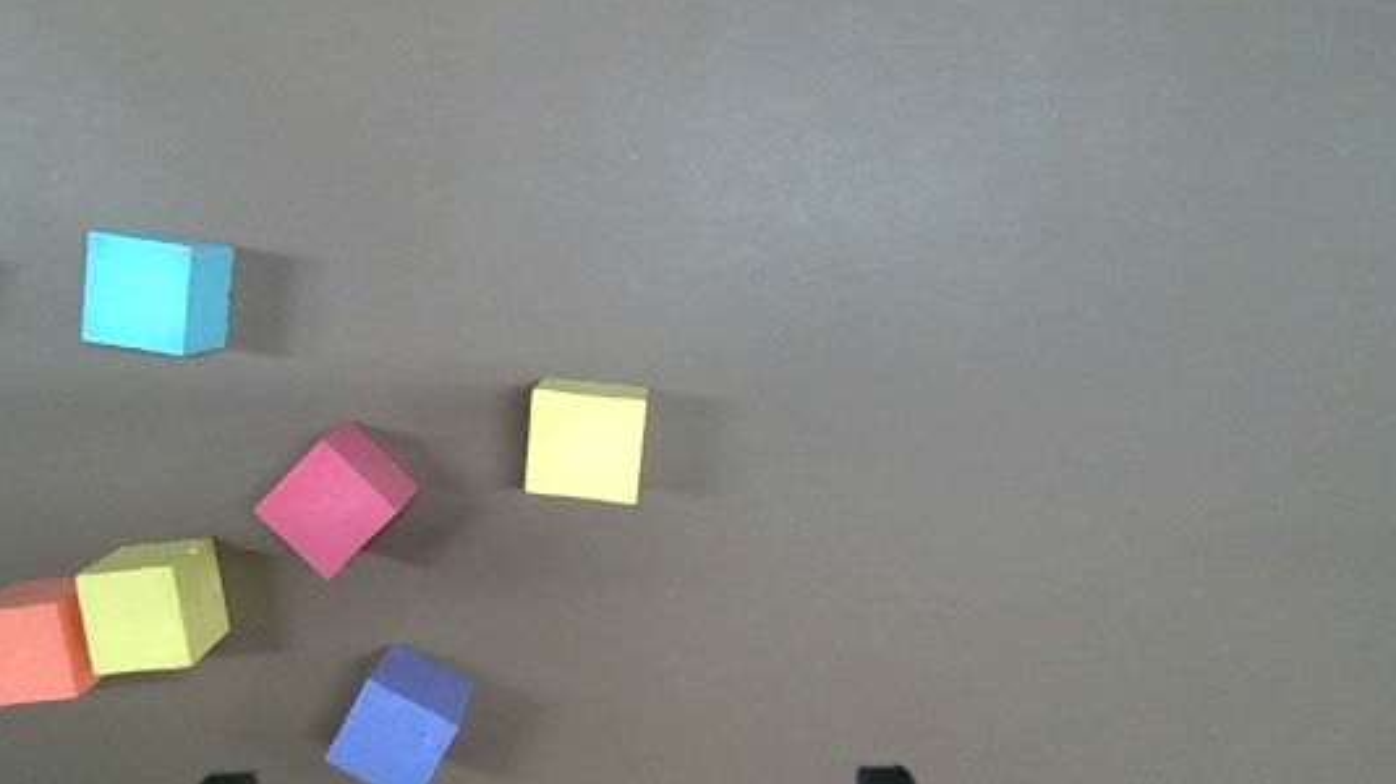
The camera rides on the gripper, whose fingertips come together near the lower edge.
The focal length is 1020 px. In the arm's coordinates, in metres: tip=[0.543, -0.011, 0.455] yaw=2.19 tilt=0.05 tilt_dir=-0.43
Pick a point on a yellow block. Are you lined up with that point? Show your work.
Yellow block: at (584, 424)
Where the gripper would land: (634, 420)
Error right in the picture ≈ -0.028 m
Error up in the picture ≈ -0.002 m
Picture right, in the arm's axes = (cos(yaw), sin(yaw)) = (cos(2.19), sin(2.19)) = (-0.580, 0.814)
Picture up, in the arm's axes = (-sin(yaw), cos(yaw)) = (-0.814, -0.580)
Move = error right × picture right + error up × picture up = -0.028 × (-0.580, 0.814) + (-0.002) × (-0.814, -0.580) = (0.018, -0.022) m
New position = tip + move = (0.543, -0.011) + (0.018, -0.022) = (0.561, -0.033) m
Distance to move = √(0.018² + (-0.022)²) = 0.028 m
Lined up (within 0.02 m)? 0.028 ≥ 0.02, so no
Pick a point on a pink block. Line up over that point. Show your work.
Pink block: at (346, 490)
Where the gripper would land: (634, 420)
Error right in the picture ≈ -0.161 m
Error up in the picture ≈ -0.039 m
Picture right, in the arm's axes = (cos(yaw), sin(yaw)) = (cos(2.19), sin(2.19)) = (-0.580, 0.814)
Picture up, in the arm's axes = (-sin(yaw), cos(yaw)) = (-0.814, -0.580)
Move = error right × picture right + error up × picture up = -0.161 × (-0.580, 0.814) + (-0.039) × (-0.814, -0.580) = (0.125, -0.108) m
New position = tip + move = (0.543, -0.011) + (0.125, -0.108) = (0.668, -0.119) m
Distance to move = √(0.125² + (-0.108)²) = 0.165 m
Lined up already (within 0.02 m)? 0.165 ≥ 0.02, so no
